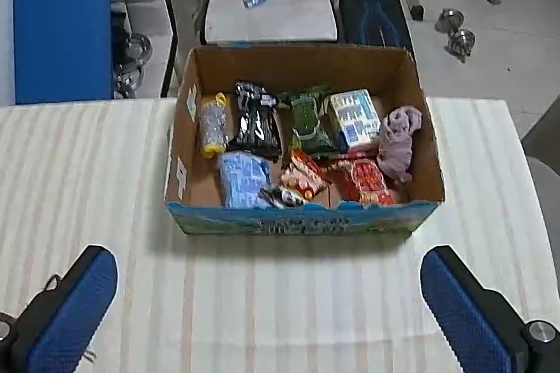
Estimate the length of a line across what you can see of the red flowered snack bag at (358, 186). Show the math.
Physical size ≈ 5.8 cm
Opposite edges: (344, 196), (381, 173)
Size in pixels = sqrt((381 - 344)^2 + (196 - 173)^2) = 44 px
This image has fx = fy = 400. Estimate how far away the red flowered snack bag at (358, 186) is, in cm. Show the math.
Depth = focal length * physical size / size in pixels = 400 * 5.8 / 44 = 52.7 cm
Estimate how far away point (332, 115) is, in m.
0.567
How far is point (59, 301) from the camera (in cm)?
8.0
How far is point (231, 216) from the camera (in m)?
0.441
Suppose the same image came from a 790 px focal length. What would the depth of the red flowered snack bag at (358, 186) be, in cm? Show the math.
Depth = focal length * physical size / size in pixels = 790 * 5.8 / 44 = 104.1 cm
